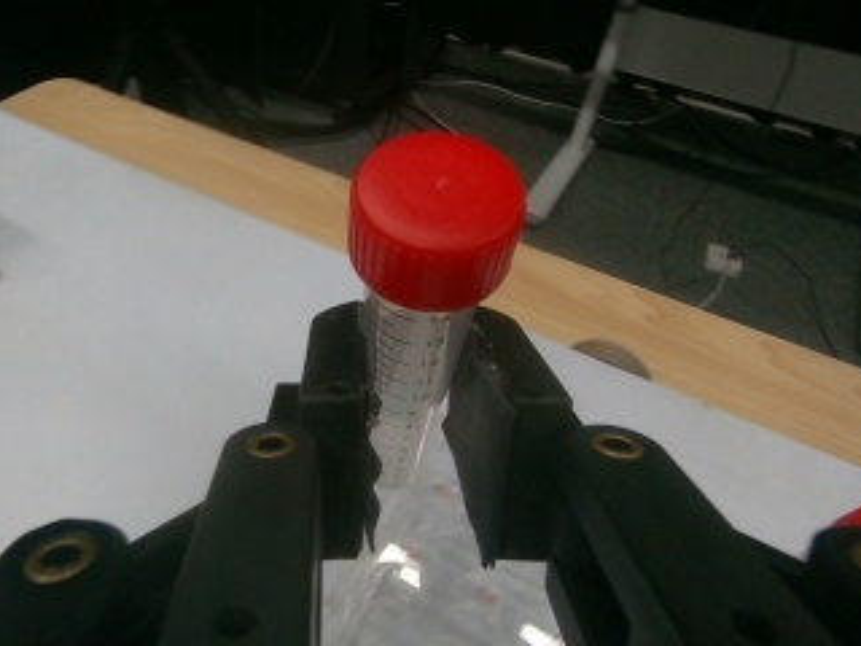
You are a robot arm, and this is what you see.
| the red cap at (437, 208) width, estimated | 16 millimeters. |
